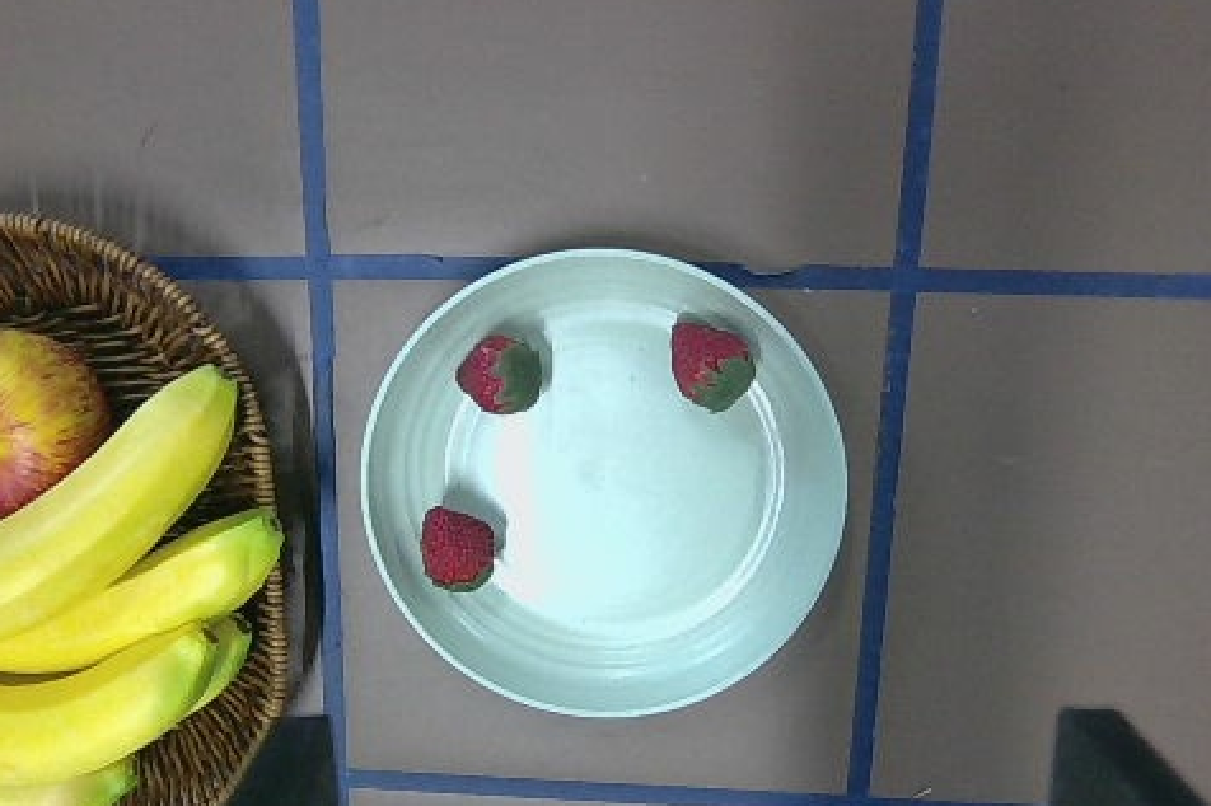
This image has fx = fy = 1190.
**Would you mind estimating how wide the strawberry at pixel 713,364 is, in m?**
0.031 m

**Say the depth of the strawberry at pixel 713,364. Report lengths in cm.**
44.9 cm

